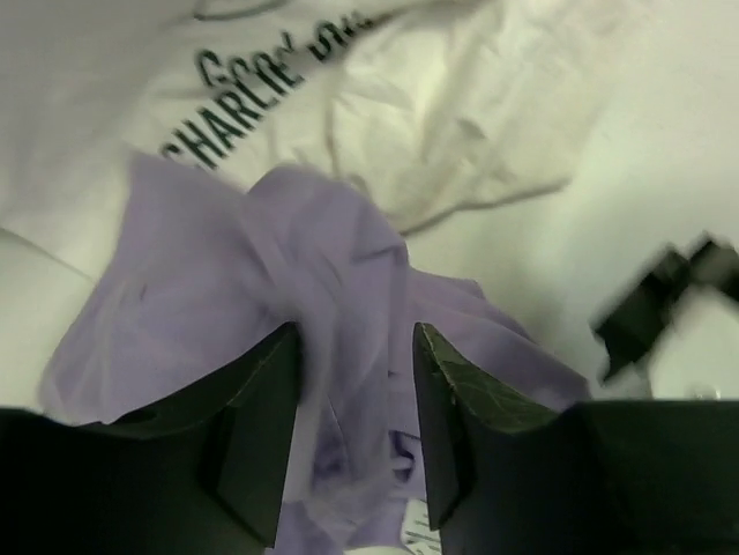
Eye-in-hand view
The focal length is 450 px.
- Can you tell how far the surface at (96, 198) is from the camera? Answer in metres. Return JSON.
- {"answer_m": 0.260}
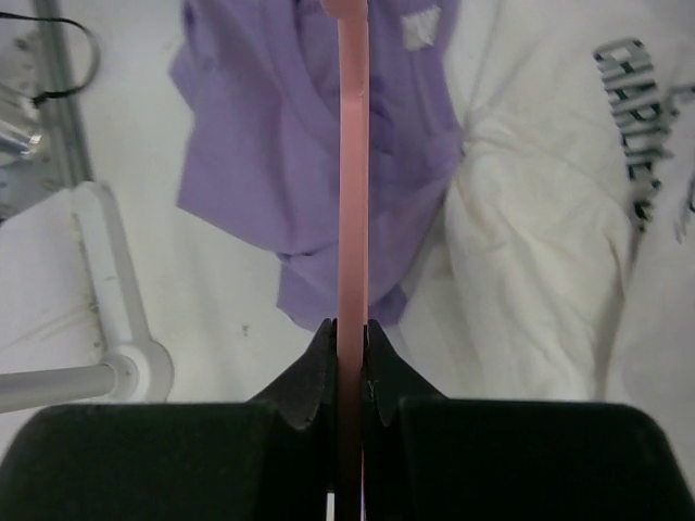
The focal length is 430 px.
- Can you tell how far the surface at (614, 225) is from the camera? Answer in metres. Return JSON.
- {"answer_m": 0.275}
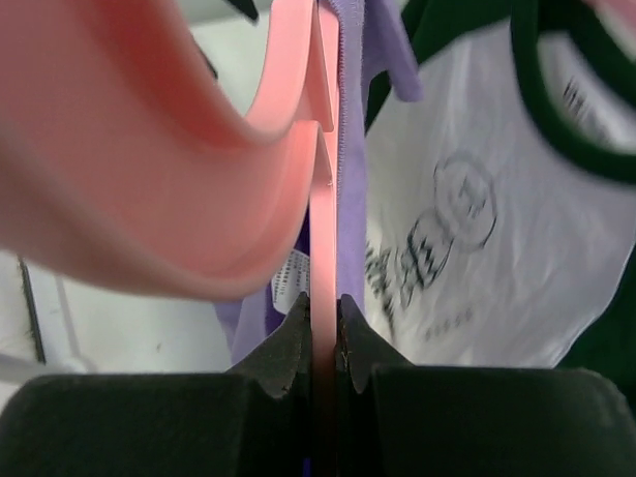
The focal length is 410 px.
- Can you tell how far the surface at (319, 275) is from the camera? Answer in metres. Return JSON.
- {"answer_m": 0.112}
